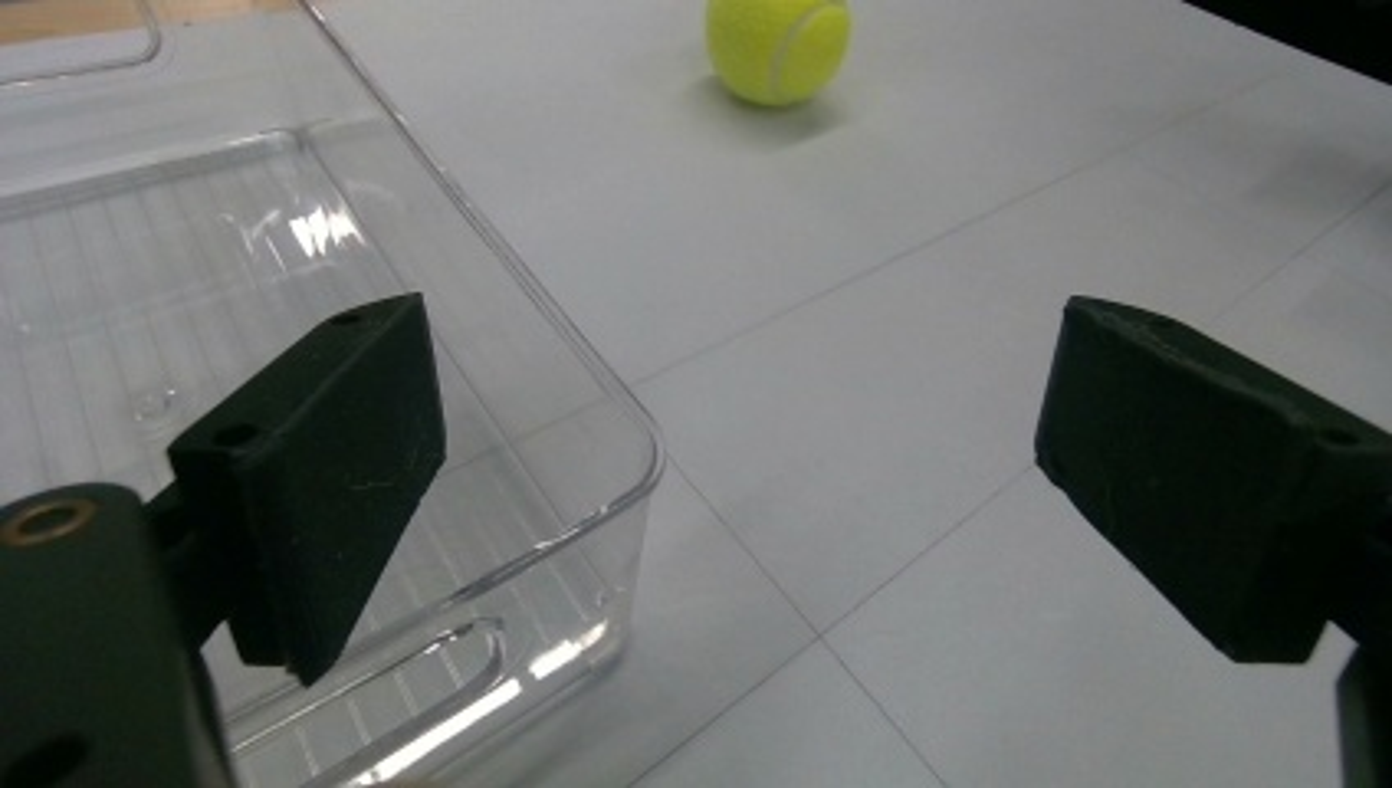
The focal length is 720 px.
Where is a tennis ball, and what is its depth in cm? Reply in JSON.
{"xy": [776, 41], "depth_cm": 30.3}
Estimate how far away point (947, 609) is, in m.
0.186
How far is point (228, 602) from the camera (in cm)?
6.8
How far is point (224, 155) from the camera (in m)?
0.271
